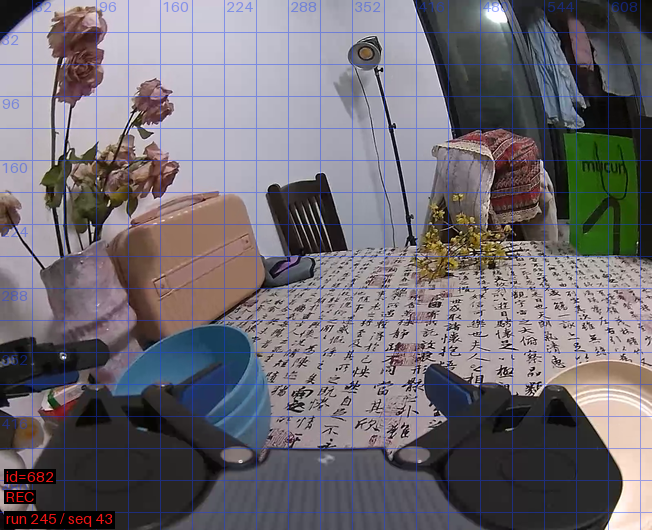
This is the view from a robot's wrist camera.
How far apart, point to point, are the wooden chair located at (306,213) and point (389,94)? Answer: The distance from the wooden chair located at (306,213) to point (389,94) is 42.8 in.
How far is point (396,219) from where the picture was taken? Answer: Point (396,219) lies at roughly 74.4 in from the camera.
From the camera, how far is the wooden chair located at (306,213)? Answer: The camera is separated from the wooden chair located at (306,213) by 46.8 in.
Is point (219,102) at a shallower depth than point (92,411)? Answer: nope
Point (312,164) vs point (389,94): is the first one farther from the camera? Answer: nope
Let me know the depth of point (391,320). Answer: Relative to the camera, point (391,320) sits at a depth of 18.3 in.
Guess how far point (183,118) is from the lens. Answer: The depth of point (183,118) is 26.7 in.
